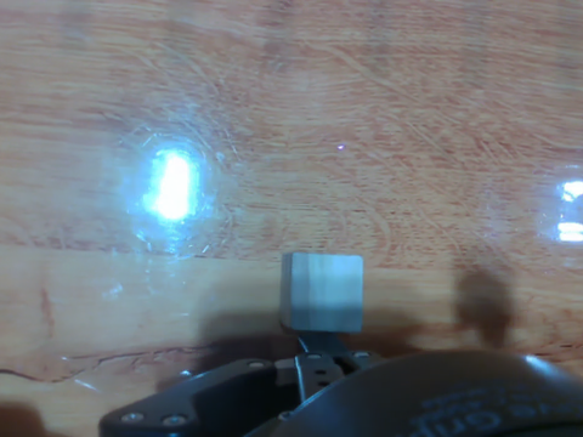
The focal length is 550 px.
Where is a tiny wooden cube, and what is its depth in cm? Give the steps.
Location: (320, 277)
Edges: (282, 291), (362, 293)
Size in pixels = √((362 − 282)² + (293 − 291)²) = 80 px
True size ≈ 3.2 cm
Distance = focal length × true size / size in pixels = 550 × 3.2 / 80 = 22.0 cm
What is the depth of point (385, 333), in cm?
24.2
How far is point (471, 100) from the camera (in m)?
0.251
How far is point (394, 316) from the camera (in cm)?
24.3
